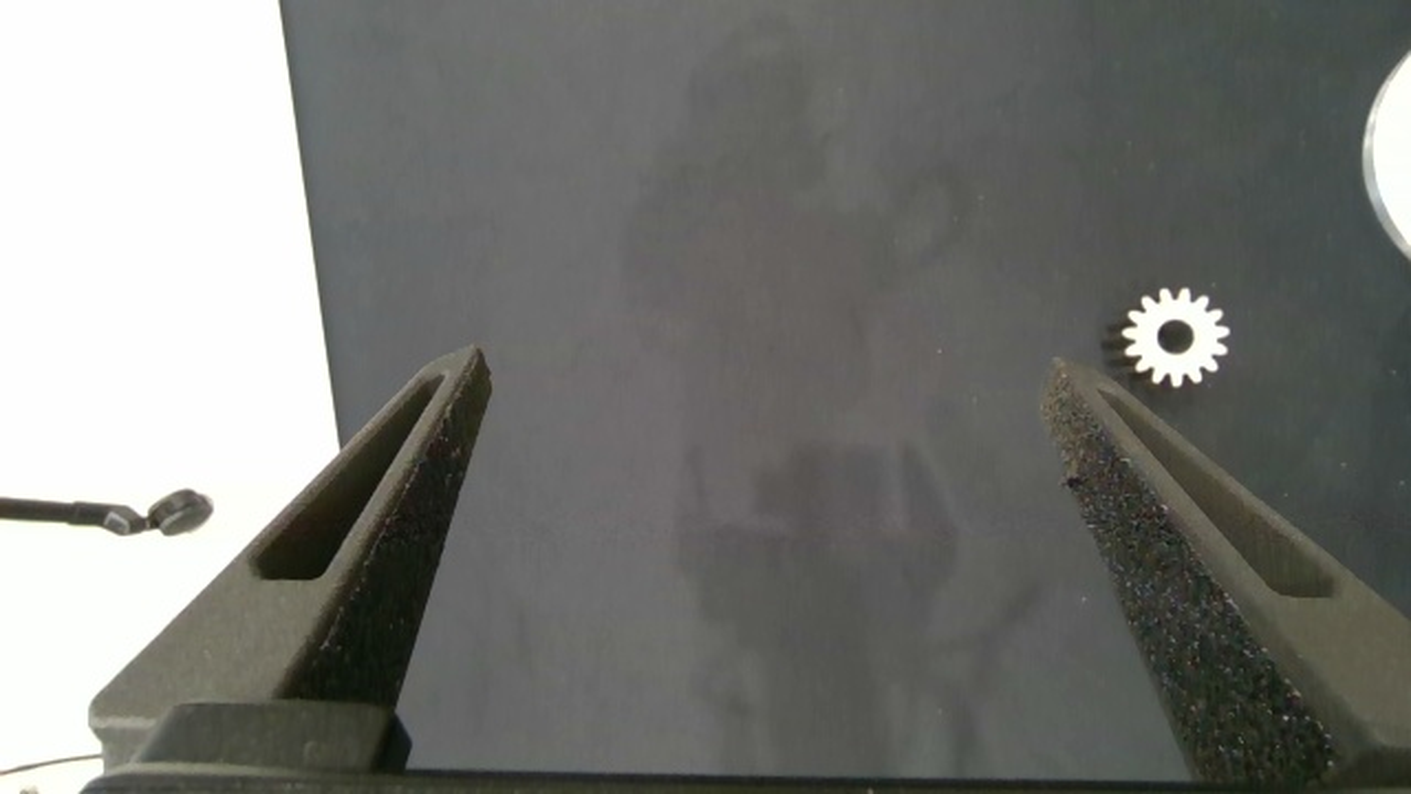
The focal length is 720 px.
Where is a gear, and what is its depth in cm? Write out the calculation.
Location: (1173, 331)
Opposite edges: (1134, 311), (1216, 362)
Apparent span = √((1216 - 1134)² + (362 - 311)²) = 97 px
Physical span ≈ 4.0 cm
Depth = focal length × physical span / apparent span = 720 × 4.0 / 97 = 29.7 cm
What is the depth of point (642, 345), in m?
0.37
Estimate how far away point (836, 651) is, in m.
0.35
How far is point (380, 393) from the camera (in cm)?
39.0
